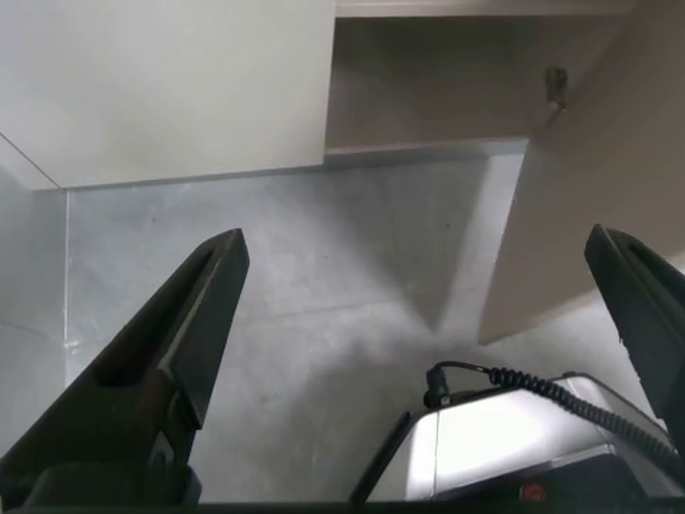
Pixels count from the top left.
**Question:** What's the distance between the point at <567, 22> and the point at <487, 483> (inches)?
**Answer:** 26.3 inches.

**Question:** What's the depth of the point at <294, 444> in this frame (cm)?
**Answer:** 74.0 centimetres.

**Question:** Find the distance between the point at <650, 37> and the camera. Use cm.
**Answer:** 52.5 centimetres.

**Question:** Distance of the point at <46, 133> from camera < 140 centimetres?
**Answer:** Yes.

